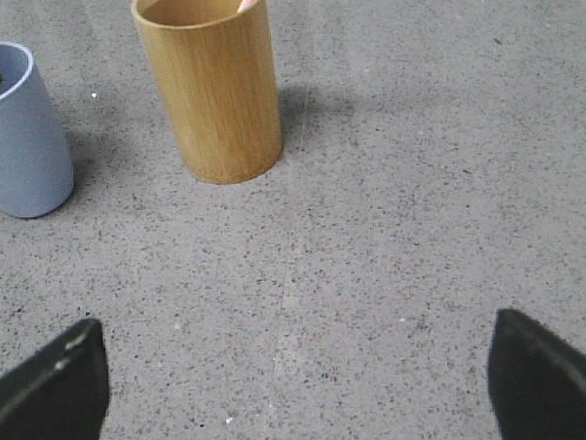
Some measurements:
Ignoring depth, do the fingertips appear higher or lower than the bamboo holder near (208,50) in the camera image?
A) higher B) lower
B
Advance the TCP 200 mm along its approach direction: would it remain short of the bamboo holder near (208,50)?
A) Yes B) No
A
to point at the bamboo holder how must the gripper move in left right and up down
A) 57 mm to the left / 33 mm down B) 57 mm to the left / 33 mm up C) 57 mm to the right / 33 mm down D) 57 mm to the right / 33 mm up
B
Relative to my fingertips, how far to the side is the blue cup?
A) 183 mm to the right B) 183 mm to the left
B
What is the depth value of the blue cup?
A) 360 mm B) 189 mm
A
